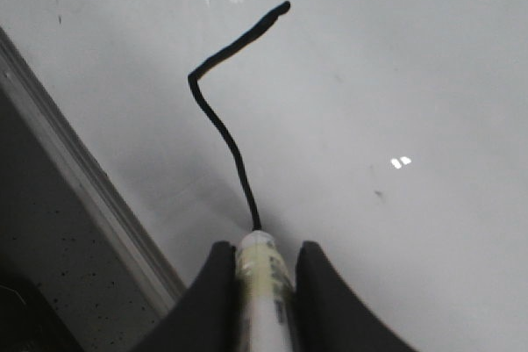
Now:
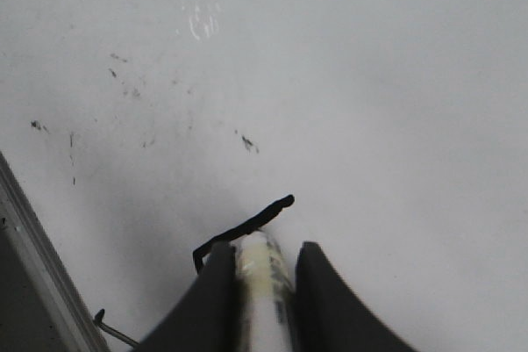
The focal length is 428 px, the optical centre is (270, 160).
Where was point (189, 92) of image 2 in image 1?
out of view
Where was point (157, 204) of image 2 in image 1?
[149, 34]
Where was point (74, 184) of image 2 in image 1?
[60, 23]
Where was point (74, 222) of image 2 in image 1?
[65, 64]
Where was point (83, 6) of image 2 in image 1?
out of view
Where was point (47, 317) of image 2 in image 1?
[49, 160]
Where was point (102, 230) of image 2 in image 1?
[94, 69]
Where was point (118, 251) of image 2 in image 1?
[114, 90]
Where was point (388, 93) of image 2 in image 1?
out of view
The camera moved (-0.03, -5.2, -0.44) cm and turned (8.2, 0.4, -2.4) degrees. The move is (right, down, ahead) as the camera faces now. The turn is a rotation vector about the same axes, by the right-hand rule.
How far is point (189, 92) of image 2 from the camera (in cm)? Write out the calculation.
In image 1: out of view, so can't triangulate
Depth ~ 20.3 cm
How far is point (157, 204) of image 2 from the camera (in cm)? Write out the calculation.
In image 1: (149, 34)
Lens distortion: small
Corrected for the turn = (149, 34) rotated by (-8.2, -0.4, 2.4) degrees = (154, 93)
Disparity in y = 93 - 204 = -111 px
Pixels from centre = 93 - 160 = -67 px
Depth = (focal length * move down - pixels from centre * move ahead) / disparity = (428 * (-5.2) - (-67) * (-0.44)) / (-111) = (-2225.6 - 29.48) / (-111) = -2255.08 / (-111) = 20.3 cm
